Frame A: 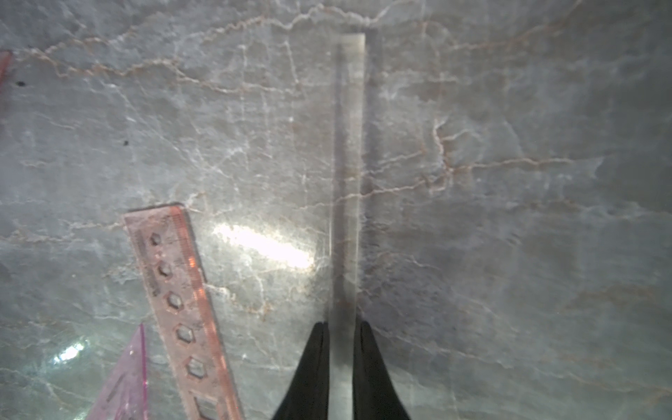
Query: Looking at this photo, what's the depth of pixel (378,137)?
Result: ~8.2 cm
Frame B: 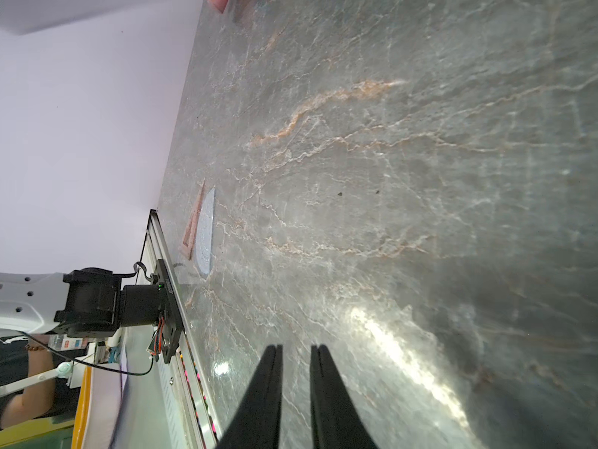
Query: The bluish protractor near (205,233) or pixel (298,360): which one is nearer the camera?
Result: pixel (298,360)
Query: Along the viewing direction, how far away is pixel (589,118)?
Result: ~8.5 cm
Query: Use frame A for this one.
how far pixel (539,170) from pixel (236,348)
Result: ~14.0 cm
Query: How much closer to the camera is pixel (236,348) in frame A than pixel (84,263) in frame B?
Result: 51.9 cm
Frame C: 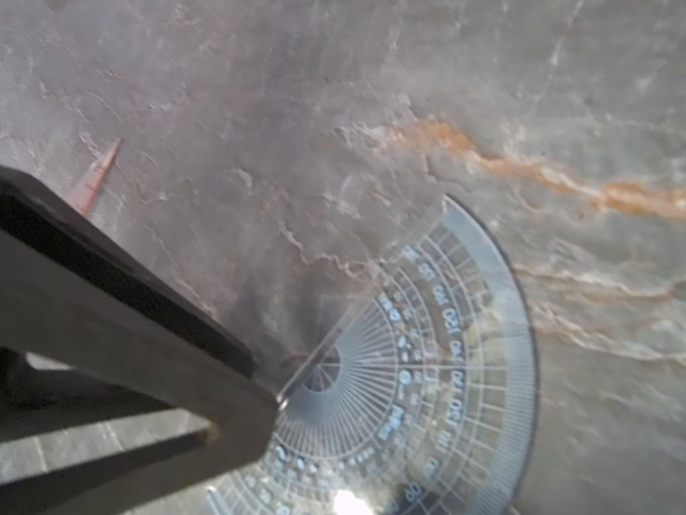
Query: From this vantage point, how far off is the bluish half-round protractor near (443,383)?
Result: ~11.1 cm
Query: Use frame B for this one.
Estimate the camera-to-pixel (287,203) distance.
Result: ~20.6 cm
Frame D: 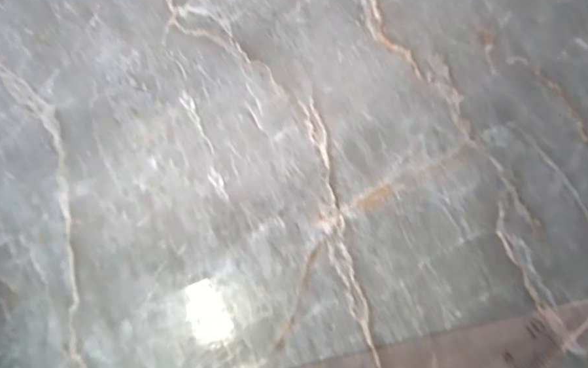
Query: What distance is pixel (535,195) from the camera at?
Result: ~9.8 cm
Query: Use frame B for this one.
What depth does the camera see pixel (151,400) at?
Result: ~44.3 cm
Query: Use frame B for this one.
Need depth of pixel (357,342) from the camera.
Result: ~14.2 cm
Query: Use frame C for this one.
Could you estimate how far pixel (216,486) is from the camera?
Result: ~13.4 cm
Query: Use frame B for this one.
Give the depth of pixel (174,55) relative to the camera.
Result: ~56.0 cm
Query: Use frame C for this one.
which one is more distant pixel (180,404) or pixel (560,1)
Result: pixel (560,1)
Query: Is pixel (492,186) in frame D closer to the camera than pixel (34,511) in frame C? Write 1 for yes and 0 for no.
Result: 0
